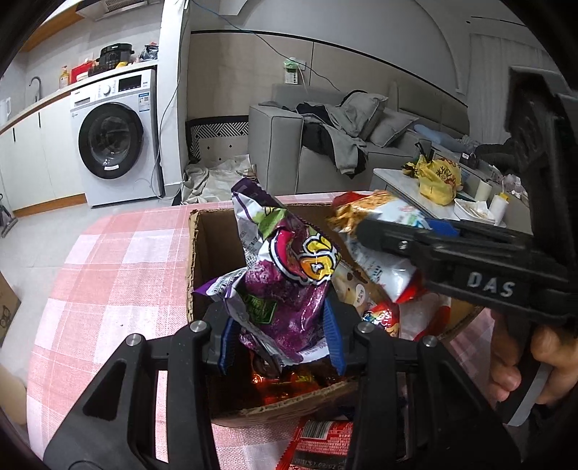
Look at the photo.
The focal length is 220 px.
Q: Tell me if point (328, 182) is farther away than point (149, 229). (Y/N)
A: Y.
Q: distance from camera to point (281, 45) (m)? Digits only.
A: 1.713
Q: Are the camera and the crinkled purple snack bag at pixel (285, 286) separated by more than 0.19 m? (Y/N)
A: N.
